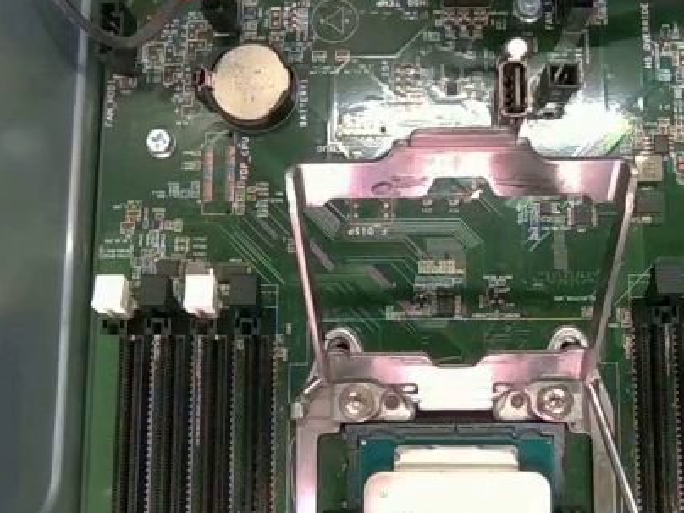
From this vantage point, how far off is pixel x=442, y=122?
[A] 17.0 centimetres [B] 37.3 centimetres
[A] 17.0 centimetres
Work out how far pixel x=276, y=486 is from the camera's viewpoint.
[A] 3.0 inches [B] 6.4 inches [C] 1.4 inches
[B] 6.4 inches
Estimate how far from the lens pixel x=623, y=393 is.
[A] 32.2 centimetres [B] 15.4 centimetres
[B] 15.4 centimetres
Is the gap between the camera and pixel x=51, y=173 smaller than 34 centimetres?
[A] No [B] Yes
[B] Yes
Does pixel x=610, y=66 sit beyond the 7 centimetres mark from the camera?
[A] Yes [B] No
[A] Yes
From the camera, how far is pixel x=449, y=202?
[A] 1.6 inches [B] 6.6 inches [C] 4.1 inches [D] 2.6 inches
[B] 6.6 inches
